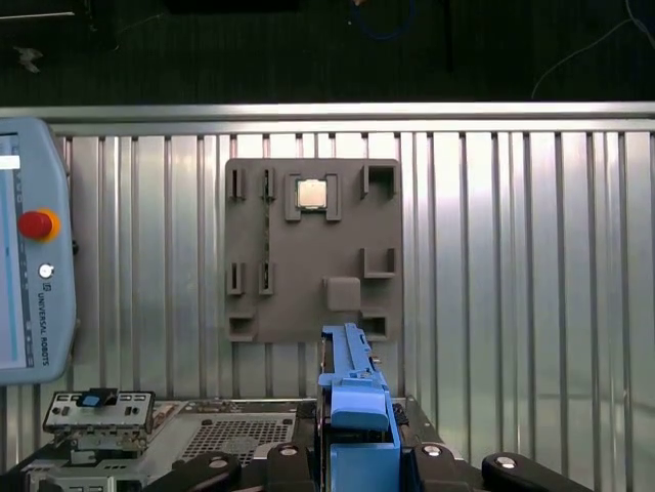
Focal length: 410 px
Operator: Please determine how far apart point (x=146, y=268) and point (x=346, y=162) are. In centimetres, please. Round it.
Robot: 27 cm
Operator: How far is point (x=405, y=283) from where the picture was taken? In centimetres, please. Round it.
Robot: 49 cm
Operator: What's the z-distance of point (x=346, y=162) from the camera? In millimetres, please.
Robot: 479 mm
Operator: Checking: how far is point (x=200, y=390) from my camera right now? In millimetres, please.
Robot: 480 mm
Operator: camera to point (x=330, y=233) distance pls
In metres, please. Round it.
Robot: 0.48 m
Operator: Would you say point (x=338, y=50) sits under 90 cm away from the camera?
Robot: no
